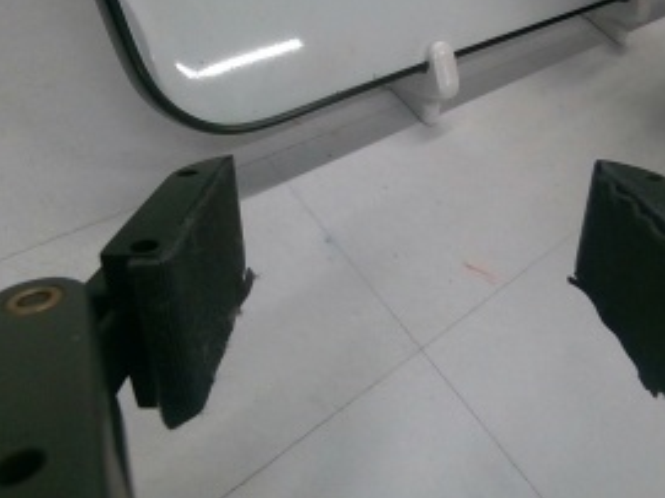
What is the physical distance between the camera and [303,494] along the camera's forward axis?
0.14 meters

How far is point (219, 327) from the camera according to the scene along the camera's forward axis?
9.8 centimetres

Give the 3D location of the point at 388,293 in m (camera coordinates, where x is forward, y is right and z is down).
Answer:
(0.185, 0.020, 0.015)

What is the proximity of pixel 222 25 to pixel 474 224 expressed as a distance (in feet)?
0.38

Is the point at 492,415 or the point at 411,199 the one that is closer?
the point at 492,415

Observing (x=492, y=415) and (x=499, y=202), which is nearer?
(x=492, y=415)

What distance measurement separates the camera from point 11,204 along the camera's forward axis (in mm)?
176

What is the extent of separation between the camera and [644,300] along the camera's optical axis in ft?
0.28

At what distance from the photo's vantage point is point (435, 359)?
175 mm

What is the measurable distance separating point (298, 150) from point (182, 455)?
11.7cm

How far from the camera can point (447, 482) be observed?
0.505 feet

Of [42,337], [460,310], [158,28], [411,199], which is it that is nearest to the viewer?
[42,337]

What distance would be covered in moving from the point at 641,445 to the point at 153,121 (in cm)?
20.9

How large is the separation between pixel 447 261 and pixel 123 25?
12.9 cm

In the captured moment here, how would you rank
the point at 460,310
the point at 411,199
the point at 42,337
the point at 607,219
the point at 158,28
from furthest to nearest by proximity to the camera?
the point at 411,199 → the point at 460,310 → the point at 158,28 → the point at 607,219 → the point at 42,337

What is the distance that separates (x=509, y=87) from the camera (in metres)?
0.27

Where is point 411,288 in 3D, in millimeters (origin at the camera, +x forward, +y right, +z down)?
(188, 28, 14)

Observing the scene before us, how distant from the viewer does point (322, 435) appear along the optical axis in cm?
15.5

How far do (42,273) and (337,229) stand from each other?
0.307ft

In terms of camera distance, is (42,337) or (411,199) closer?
(42,337)

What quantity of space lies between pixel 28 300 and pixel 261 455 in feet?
0.29

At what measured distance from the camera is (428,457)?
157 millimetres

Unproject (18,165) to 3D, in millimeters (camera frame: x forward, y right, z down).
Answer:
(184, -102, -27)
